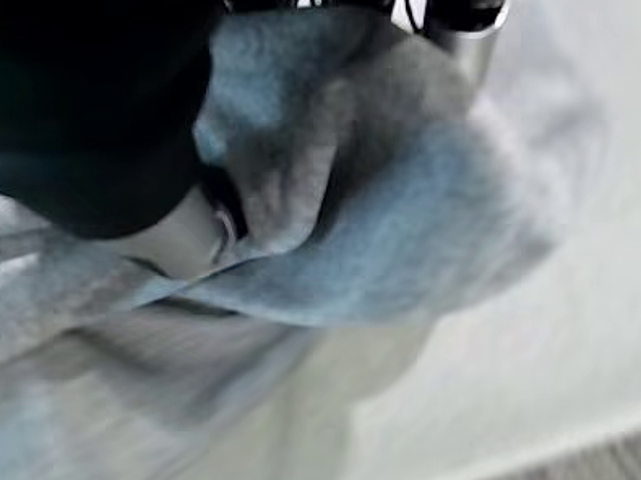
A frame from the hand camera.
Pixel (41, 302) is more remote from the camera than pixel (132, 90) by 5.9 cm.
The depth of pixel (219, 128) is 10.9 cm.
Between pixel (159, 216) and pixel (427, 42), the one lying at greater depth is pixel (427, 42).
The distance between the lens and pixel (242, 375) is 12.2 cm.
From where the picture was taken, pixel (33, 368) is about 11.6 cm away.
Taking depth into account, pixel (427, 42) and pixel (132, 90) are 6.6 cm apart.
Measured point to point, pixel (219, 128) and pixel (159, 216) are 3.5 cm apart.
